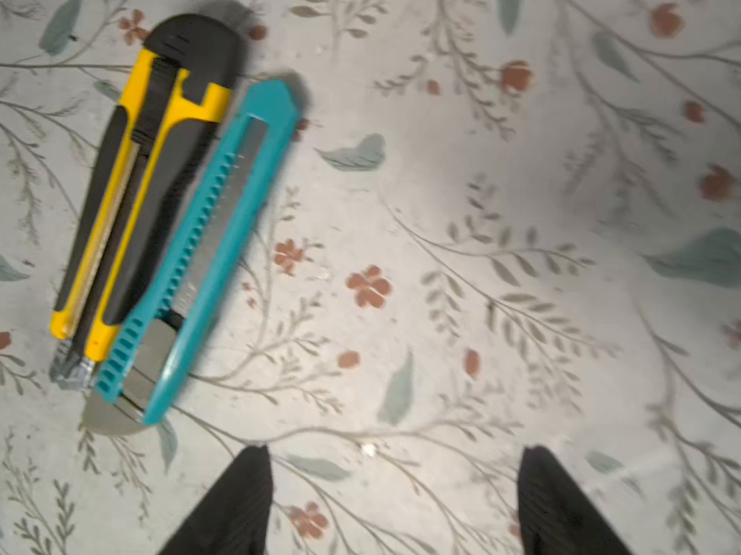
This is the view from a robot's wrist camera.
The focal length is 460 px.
Measuring sideways from the teal knife at pixel (202, 250), which edge of the frame, left or right, could a ruler reach in the shortest distance? Answer: left
From the camera's view, which side of the yellow knife at pixel (149, 186), right or left, is nearer to the gripper? Answer: right
Splitting the image down the middle and listing items per half, on which half's list, right or left, does the yellow knife at pixel (149, 186) not appear? Answer: right
